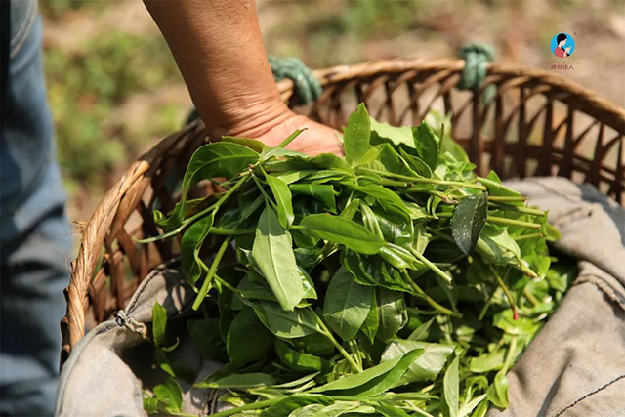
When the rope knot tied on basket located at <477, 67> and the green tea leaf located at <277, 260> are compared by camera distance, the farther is the rope knot tied on basket.
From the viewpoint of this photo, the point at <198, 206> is 73 cm away.
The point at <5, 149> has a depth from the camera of 89 cm.
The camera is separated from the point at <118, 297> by 78 cm.
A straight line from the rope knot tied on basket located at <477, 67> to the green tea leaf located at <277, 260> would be 31 cm long.
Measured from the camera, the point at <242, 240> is 71 cm away.
